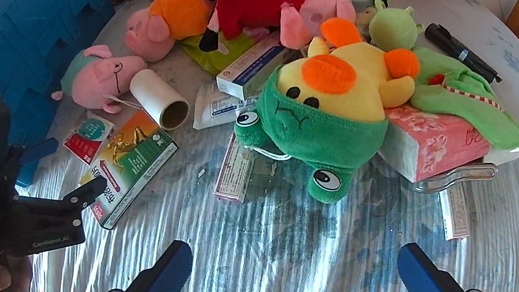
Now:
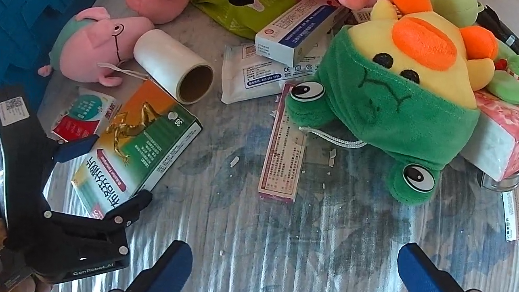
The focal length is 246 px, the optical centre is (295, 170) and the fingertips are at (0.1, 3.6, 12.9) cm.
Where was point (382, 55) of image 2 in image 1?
[293, 88]
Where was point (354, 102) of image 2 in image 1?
[273, 125]
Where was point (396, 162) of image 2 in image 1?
[311, 169]
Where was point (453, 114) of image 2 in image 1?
[347, 127]
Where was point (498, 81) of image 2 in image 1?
[422, 95]
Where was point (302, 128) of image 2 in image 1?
[246, 147]
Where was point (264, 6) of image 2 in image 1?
[228, 49]
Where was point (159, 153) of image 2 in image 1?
[145, 164]
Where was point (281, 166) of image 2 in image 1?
[231, 175]
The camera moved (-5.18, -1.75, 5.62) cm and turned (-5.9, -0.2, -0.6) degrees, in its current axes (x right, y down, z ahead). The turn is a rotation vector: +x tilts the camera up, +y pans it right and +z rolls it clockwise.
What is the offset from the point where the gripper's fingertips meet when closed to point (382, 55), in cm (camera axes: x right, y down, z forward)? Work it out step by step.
Same point in image 1: (293, 88)
Lens distortion: too large to triangulate
Estimated depth ≈ 12.8 cm
Right of the camera ≈ 5.2 cm
Down from the camera ≈ -6.8 cm
Offset = (right, down, depth) - fingertips = (5.2, -6.8, 12.8) - (0.1, 3.6, 12.9) = (5.1, -10.4, -0.1) cm
Would the fingertips close on that exact spot? no
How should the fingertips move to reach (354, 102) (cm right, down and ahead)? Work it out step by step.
Same point in image 1: (273, 125)
Lens distortion: small
Without the rotation = (273, 125) rotated by (5.9, 0.2, 0.6) degrees = (274, 98)
Parallax in x = 274 - 354 = -80 px
Pixels from centre = 274 - 295 = -21 px
Depth = (focal length * move right - pixels from centre * move ahead) / parallax = (246 * (-5.18) - (-21) * 5.62) / (-80) = (-1274.28 - (-118.02)) / (-80) = -1156.26 / (-80) = 14.5 cm
Right of the camera ≈ 3.6 cm
Down from the camera ≈ -4.2 cm
Offset = (right, down, depth) - fingertips = (3.6, -4.2, 14.5) - (0.1, 3.6, 12.9) = (3.5, -7.8, 1.6) cm
Would the fingertips close on that exact spot? no
